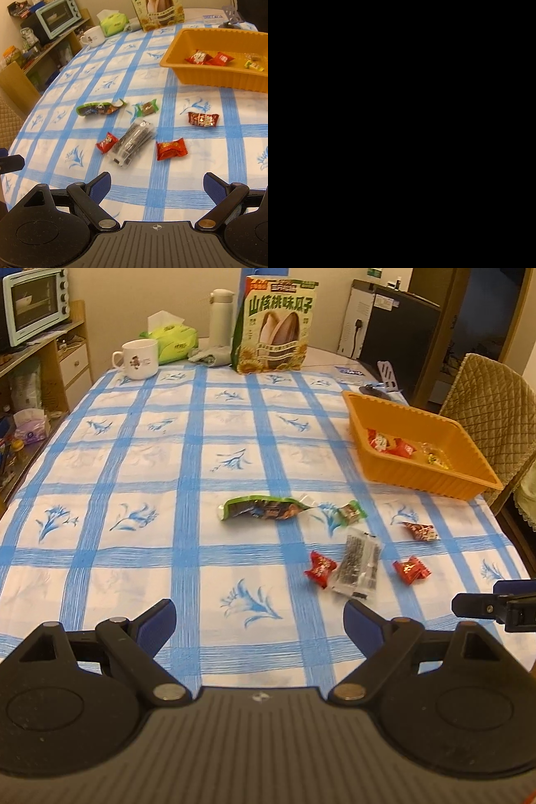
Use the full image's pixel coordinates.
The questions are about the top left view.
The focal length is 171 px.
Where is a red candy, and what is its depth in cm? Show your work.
Position in the image: (170, 149)
Edges: (156, 152), (186, 146)
Apparent span = √((186 - 156)² + (152 - 146)²) = 31 px
True span ≈ 4.6 cm
Distance = focal length × true span / apparent span = 171 × 4.6 / 31 = 25.4 cm
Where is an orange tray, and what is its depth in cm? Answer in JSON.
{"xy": [229, 80], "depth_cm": 30.2}
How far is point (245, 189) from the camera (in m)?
0.080
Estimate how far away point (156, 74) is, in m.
0.409
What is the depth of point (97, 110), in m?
0.352
